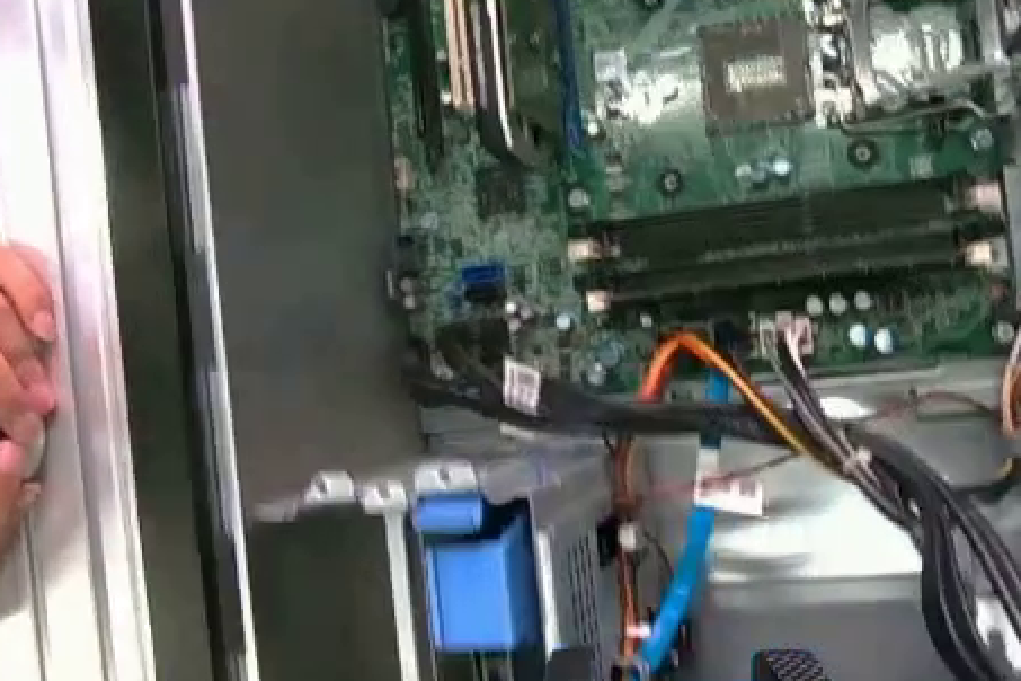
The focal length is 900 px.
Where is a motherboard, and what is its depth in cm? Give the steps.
Pixel: (697, 77)
Edge pixels: (390, 104), (1009, 65)
Size in the image = sqrt((1009 - 390)**2 + (104 - 65)**2) = 620 px
Physical size ~ 24.8 cm
Distance from the camera = focal length * physical size / size in the image = 900 * 24.8 / 620 = 36.0 cm
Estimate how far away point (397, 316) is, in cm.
37.6
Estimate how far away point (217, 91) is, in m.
0.248
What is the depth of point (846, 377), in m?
0.347
